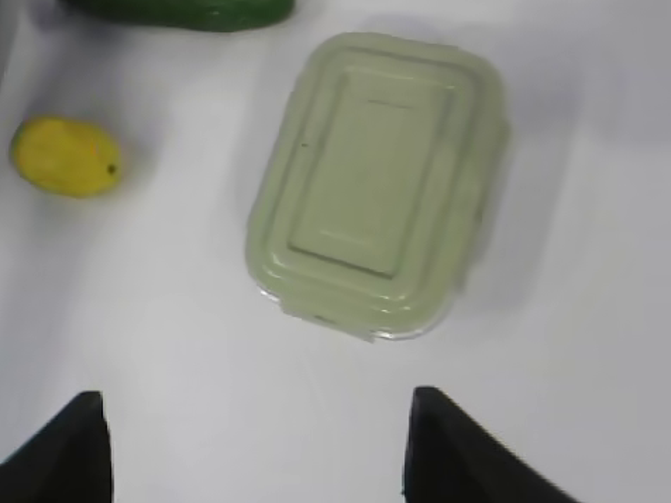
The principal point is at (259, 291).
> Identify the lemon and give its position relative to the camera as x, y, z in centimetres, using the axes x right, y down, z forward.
(-11.0, -7.7, 39.7)
